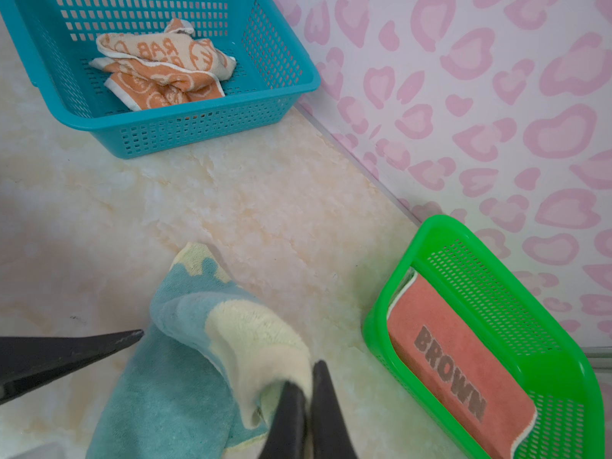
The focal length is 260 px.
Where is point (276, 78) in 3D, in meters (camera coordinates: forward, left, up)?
(0.480, 0.055, 0.264)

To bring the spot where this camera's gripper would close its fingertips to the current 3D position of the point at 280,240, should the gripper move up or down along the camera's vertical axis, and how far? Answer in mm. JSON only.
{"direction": "up", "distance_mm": 35}

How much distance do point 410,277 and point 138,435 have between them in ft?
1.296

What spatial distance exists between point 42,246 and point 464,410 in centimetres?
57.6

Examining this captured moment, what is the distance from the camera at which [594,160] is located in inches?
13.72

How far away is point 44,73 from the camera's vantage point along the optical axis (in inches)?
10.26

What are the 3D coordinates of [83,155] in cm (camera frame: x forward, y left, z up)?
(34.5, 29.8, 9.3)

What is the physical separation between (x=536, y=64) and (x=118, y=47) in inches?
22.56

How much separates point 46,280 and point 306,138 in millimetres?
426

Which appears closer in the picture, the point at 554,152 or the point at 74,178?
the point at 74,178

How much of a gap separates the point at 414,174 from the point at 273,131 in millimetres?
287

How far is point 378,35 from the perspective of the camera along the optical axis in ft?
1.327

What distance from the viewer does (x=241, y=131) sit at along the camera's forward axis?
45.5cm

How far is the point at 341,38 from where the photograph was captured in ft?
1.437

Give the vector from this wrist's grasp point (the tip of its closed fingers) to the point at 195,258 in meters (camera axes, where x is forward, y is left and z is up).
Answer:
(0.243, 0.143, 0.015)

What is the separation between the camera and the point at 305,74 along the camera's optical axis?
430mm

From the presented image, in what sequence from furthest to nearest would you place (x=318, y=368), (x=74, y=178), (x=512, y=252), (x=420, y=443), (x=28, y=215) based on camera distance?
(x=512, y=252)
(x=420, y=443)
(x=74, y=178)
(x=28, y=215)
(x=318, y=368)

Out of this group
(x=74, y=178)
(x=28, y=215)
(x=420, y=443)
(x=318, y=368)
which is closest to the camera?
(x=318, y=368)

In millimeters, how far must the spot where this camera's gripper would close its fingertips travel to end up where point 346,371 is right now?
311

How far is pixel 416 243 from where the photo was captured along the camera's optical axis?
37.5 cm

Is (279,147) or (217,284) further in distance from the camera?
(279,147)

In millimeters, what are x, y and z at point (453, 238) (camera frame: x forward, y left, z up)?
(435, -249, -14)

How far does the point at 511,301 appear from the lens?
0.435m

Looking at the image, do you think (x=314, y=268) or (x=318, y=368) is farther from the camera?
(x=314, y=268)

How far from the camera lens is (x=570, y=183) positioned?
378mm

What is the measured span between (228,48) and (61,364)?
55.8 centimetres

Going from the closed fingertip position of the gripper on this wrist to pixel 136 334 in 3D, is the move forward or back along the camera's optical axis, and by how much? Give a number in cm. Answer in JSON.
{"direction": "forward", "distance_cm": 7.0}
